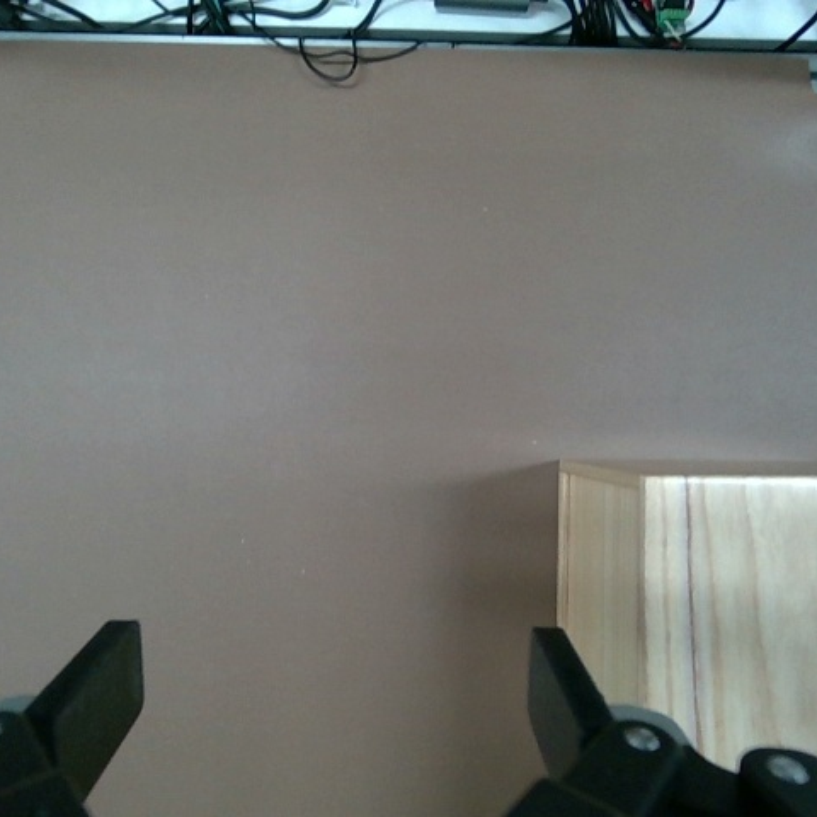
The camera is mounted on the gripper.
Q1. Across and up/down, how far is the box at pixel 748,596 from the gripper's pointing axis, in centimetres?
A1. 25.5 centimetres to the right and 8.1 centimetres down

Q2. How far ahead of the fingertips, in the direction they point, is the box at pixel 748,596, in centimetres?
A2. ~26.4 centimetres

